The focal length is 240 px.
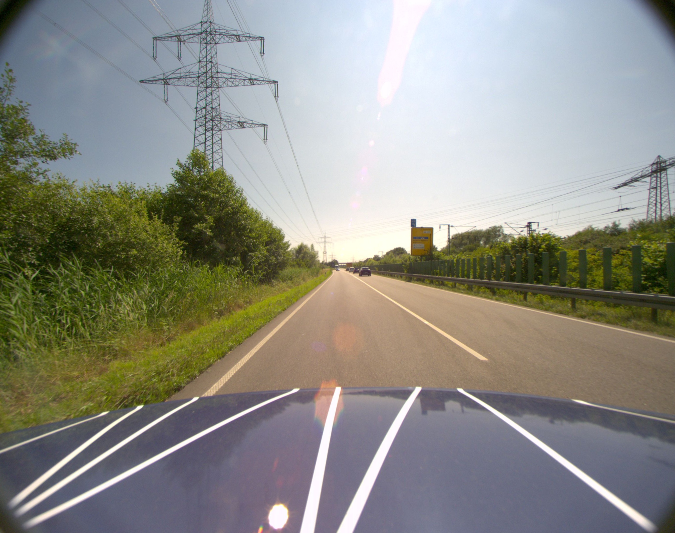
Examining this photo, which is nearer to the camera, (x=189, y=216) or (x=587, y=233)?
(x=189, y=216)

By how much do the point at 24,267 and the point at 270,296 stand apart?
984cm

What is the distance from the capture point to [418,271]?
23.3 metres

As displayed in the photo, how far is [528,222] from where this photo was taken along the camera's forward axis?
37408mm

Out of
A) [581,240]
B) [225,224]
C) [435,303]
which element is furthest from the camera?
[581,240]

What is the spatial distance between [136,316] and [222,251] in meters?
7.86

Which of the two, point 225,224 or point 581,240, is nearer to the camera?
point 225,224

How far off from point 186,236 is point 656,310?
1668 centimetres

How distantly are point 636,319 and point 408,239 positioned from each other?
70.2 feet

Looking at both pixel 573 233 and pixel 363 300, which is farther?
pixel 573 233

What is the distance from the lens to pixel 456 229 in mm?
37332

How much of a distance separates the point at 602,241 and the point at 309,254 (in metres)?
47.7

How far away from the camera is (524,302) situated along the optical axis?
976cm

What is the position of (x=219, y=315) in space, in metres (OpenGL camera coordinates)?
(-4.08, -1.59, -8.10)

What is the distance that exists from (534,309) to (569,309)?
98 cm

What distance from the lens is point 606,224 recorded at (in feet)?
119

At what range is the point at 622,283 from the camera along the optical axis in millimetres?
8716

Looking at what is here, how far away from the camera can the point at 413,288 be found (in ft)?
56.9

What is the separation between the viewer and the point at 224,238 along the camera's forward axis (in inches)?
531

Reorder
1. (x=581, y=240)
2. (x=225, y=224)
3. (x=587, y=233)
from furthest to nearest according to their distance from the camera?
(x=587, y=233) > (x=581, y=240) > (x=225, y=224)

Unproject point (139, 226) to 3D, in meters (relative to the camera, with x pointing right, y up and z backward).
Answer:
(-6.09, 1.29, -7.23)

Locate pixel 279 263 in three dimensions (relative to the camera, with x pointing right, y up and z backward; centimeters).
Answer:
(-641, 59, -2546)

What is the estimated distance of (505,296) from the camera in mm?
11109
